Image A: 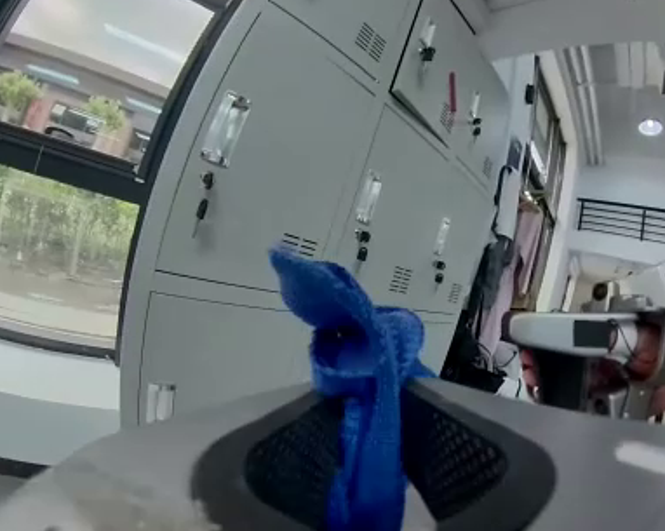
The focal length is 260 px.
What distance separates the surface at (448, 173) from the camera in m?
Depth: 0.657 metres.
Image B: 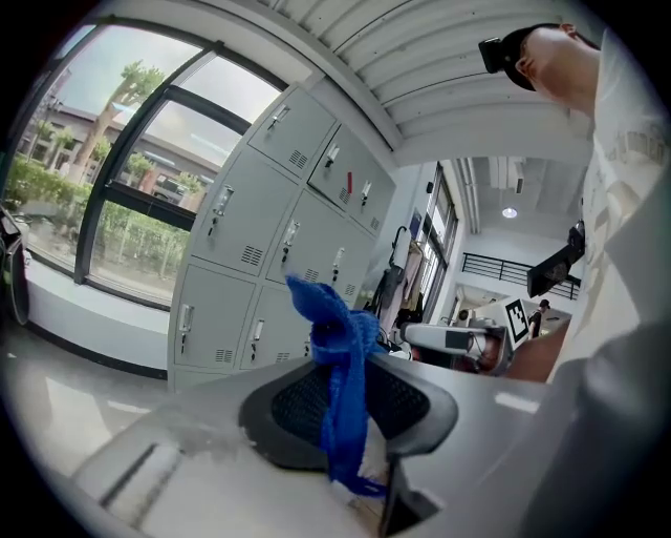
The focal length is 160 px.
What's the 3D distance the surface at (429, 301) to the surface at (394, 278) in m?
I'd say 3.229 metres.
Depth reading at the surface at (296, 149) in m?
Looks like 0.568 metres.
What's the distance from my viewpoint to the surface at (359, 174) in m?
About 0.805 metres.
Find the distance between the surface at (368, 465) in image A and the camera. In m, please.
Looks like 0.087 metres.
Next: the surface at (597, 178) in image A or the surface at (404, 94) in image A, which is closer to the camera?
Should be the surface at (404, 94) in image A.
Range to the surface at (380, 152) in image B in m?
Maybe 1.474 metres.
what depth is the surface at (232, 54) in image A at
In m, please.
Roughly 0.311 metres from the viewpoint.
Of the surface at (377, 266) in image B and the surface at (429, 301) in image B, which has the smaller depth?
Closer: the surface at (377, 266) in image B
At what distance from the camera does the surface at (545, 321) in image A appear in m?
The surface at (545, 321) in image A sits about 0.149 metres away.
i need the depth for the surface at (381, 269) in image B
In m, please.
1.551 metres.
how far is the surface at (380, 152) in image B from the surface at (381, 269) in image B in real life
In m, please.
~1.292 metres
